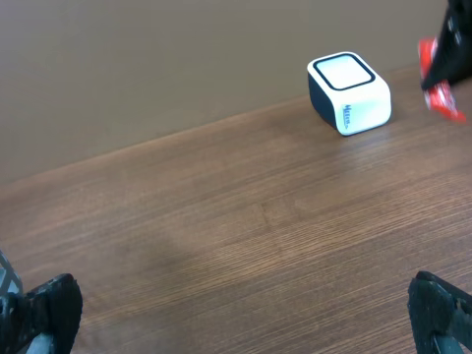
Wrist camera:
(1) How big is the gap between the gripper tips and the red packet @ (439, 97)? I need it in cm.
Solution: About 31.2 centimetres
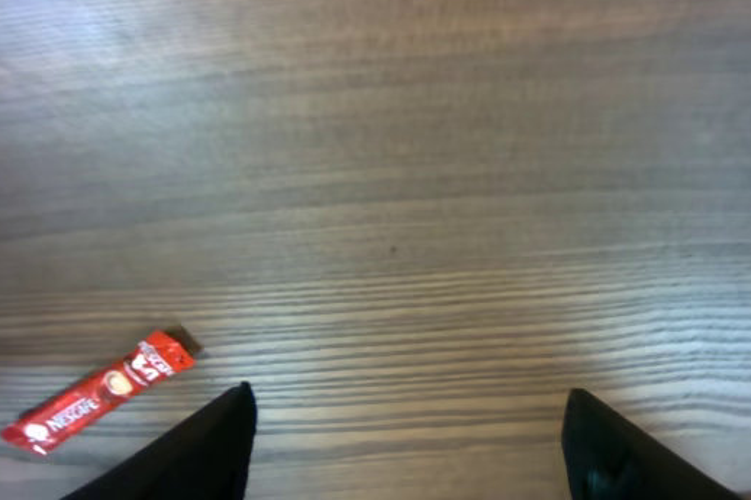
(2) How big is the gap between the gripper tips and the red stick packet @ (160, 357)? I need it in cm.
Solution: About 25.8 centimetres
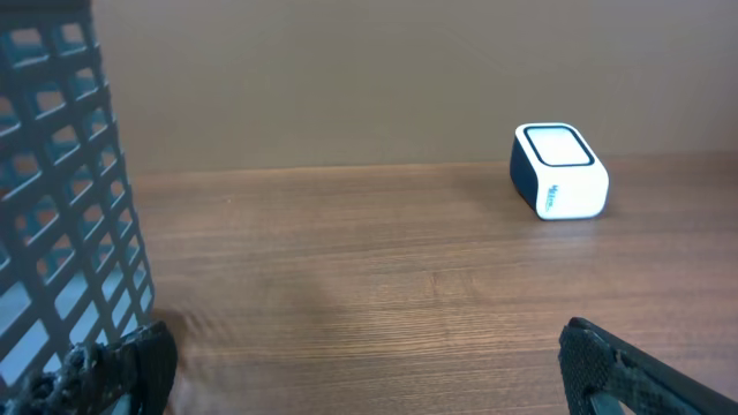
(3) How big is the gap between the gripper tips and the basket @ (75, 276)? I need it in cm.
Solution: About 19.8 centimetres
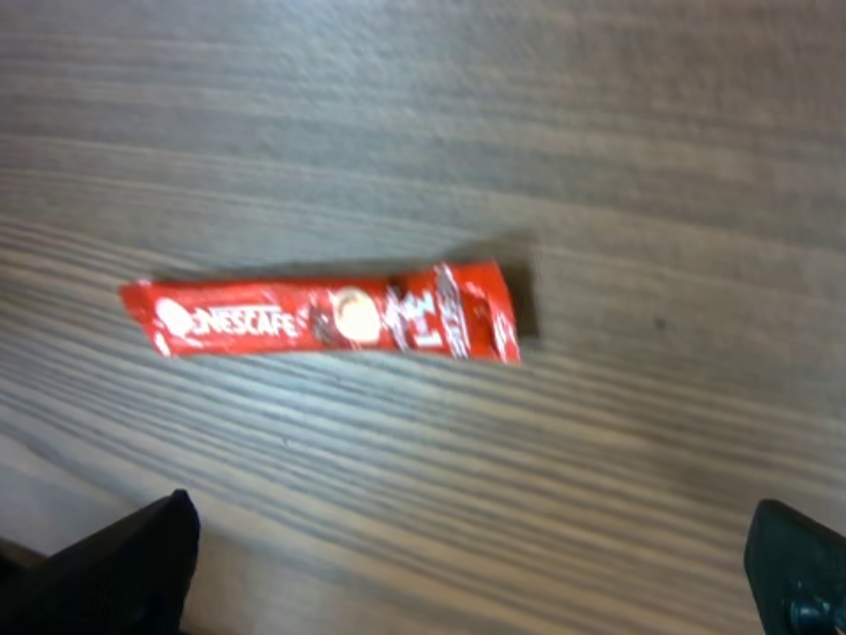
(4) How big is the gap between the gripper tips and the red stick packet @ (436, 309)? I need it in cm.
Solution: About 8.7 centimetres
